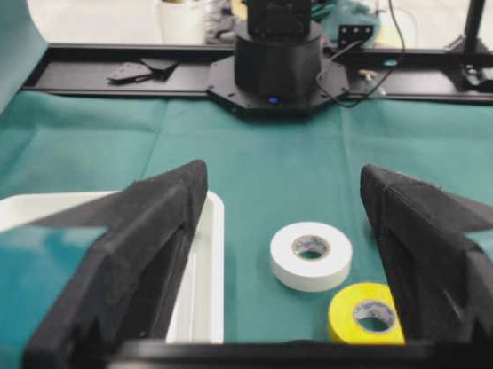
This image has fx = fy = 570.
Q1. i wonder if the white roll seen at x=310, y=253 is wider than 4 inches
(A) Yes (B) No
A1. B

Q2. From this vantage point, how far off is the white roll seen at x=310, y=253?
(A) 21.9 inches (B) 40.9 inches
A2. A

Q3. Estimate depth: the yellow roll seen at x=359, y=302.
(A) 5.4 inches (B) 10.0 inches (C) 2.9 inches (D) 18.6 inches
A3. D

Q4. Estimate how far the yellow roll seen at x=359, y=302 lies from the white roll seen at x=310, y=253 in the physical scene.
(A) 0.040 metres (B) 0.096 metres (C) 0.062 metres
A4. B

